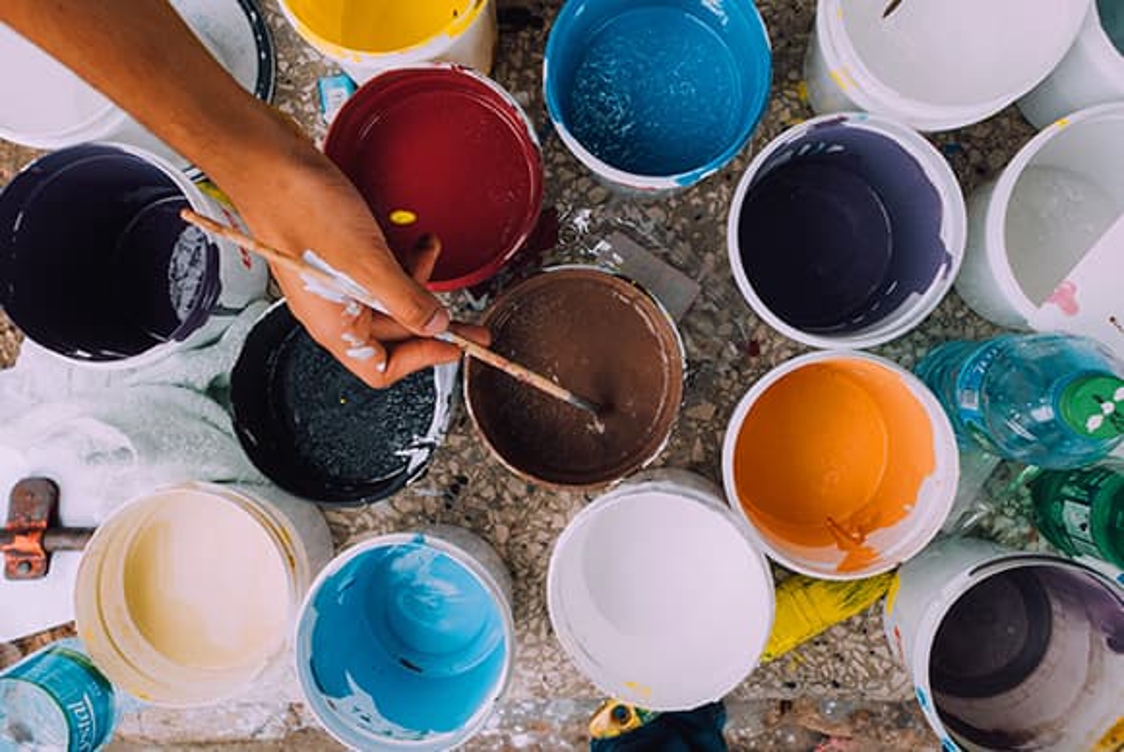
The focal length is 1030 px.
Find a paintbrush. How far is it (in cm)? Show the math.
Pixel: (378, 307)
Edges: (181, 214), (599, 411)
Apparent span = √((599 - 181)² + (411 - 214)²) = 462 px
True span ≈ 28.4 cm
Depth = focal length · true span / apparent span = 1030 · 28.4 / 462 = 63.3 cm
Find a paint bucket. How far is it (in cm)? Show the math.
Pixel: (198, 590)
Edges: (92, 656), (318, 514)
Apparent span = √((318 - 92)² + (656 - 514)²) = 267 px
True span ≈ 18.3 cm
Depth = focal length · true span / apparent span = 1030 · 18.3 / 267 = 70.6 cm
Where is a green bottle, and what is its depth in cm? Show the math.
Pixel: (1082, 510)
Edges: (1049, 471), (1123, 566)
Apparent span = √((1123 - 1049)² + (566 - 471)²) = 120 px
True span ≈ 8.0 cm
Depth = focal length · true span / apparent span = 1030 · 8.0 / 120 = 68.7 cm
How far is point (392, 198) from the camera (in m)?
0.698
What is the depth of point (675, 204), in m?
0.749
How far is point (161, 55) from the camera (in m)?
0.532
